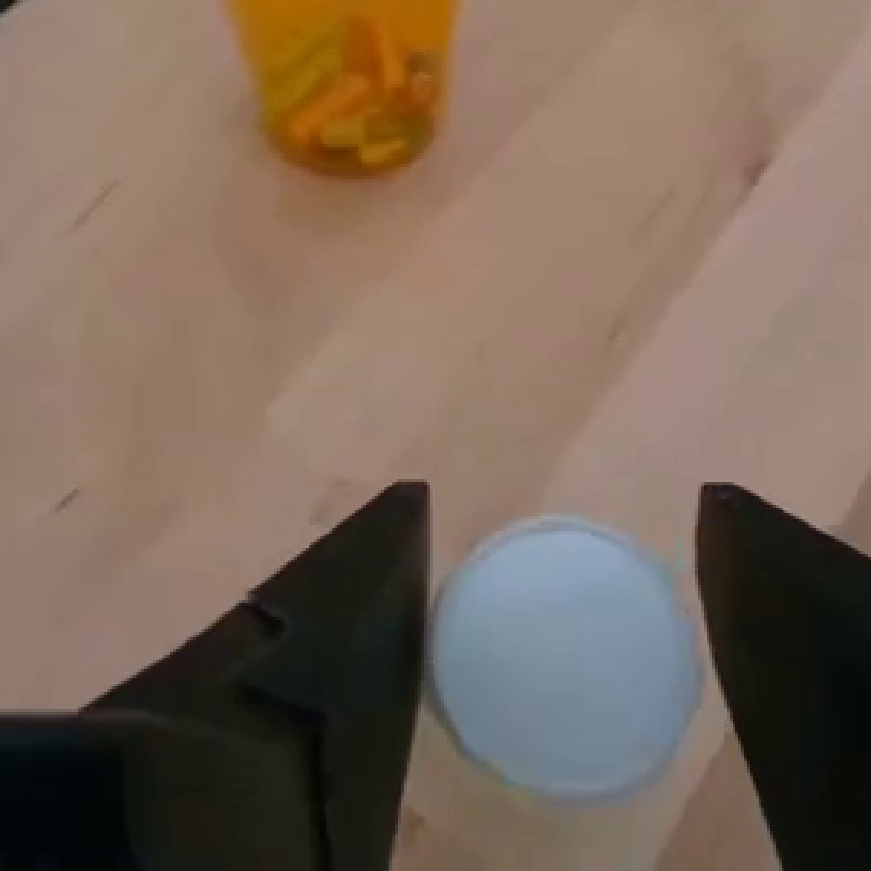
- How wide does the white-capped bottle measure? In centimeters, please.
- 2.5cm
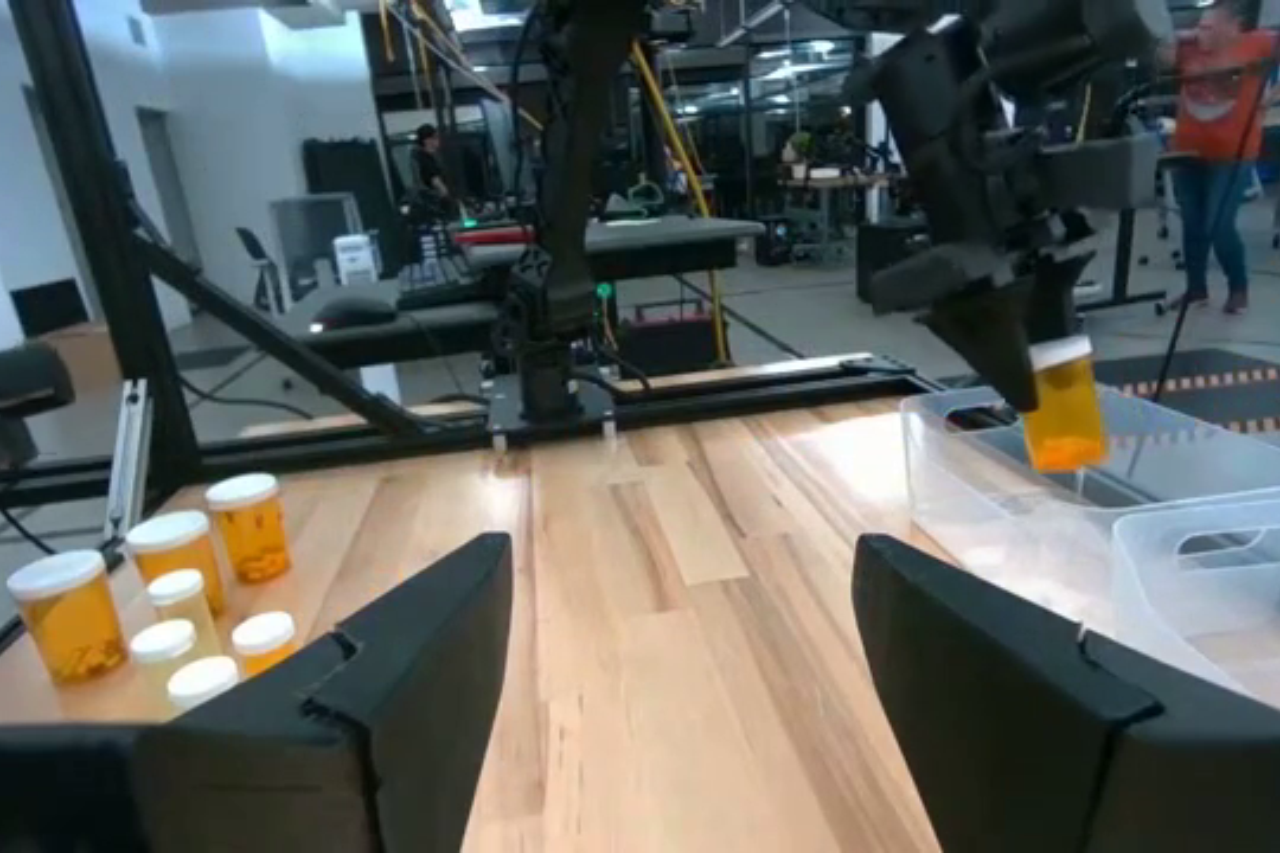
- How wide does the orange medicine bottle measure?
(a) 5.9cm
(b) 3.8cm
- b
